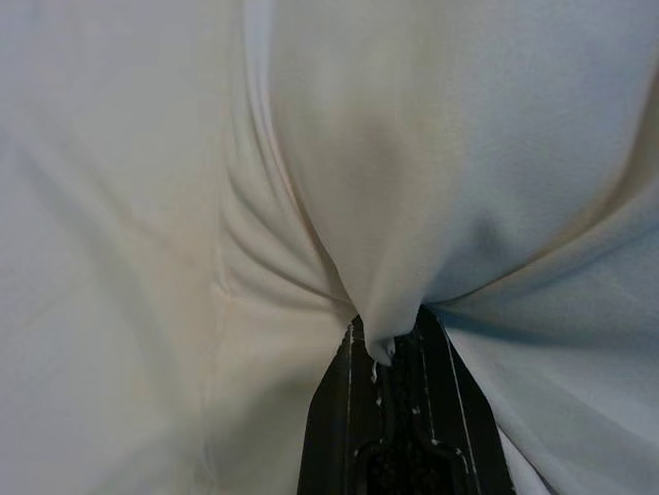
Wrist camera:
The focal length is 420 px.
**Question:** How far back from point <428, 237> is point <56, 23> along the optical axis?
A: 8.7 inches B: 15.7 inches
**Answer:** A

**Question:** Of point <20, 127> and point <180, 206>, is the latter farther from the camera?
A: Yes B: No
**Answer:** B

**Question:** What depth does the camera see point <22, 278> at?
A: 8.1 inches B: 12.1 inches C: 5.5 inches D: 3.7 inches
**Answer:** A

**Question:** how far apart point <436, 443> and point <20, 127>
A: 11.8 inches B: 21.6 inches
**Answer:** A

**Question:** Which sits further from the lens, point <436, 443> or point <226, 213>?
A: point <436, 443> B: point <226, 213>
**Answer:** B

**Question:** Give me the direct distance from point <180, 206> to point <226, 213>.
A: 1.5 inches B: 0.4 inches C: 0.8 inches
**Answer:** A

